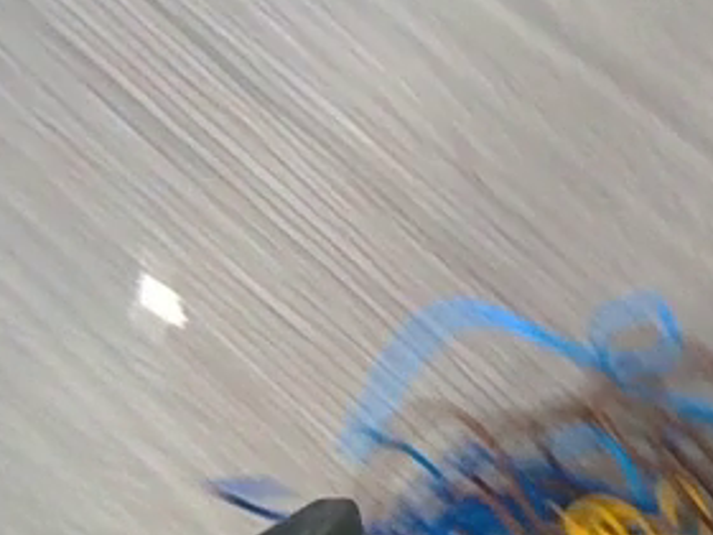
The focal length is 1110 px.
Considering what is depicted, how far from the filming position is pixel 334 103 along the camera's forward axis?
323mm

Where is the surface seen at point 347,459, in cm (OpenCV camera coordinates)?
(-0.2, 5.0, 29.4)

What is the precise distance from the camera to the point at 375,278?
30.4 cm

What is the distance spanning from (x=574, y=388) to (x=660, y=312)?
0.030 meters

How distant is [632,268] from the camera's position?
0.279 metres

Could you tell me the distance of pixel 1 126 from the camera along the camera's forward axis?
0.361 m

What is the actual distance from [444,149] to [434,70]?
0.023 m

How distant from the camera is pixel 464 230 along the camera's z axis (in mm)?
299

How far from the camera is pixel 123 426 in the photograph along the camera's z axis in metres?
0.320

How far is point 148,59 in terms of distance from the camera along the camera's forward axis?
34.9cm

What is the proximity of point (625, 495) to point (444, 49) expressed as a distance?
13.9cm

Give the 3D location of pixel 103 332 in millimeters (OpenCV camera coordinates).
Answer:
(-68, 19, 331)

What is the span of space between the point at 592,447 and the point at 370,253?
8.4cm

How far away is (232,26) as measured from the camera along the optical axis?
34.2 cm

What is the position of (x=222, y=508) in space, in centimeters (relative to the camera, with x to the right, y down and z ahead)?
(-3.4, 6.4, 30.3)

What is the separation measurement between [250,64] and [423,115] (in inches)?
2.16

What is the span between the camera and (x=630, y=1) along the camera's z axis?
299 mm
